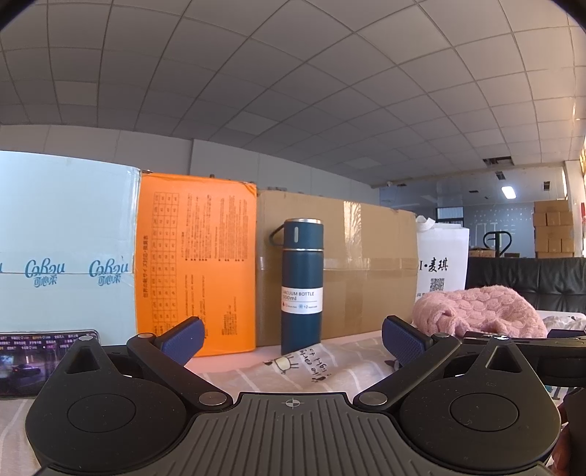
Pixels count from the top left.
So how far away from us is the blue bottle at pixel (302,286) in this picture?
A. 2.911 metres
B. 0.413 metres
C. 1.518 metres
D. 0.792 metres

B

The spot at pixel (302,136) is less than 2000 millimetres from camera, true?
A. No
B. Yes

A

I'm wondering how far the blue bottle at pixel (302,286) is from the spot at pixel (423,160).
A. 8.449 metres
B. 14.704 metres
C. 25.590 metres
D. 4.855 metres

D

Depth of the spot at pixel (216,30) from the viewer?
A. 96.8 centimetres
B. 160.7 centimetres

B

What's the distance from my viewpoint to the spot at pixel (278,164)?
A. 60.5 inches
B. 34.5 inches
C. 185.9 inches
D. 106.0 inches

C

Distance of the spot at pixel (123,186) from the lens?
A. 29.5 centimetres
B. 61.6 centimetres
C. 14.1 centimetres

A

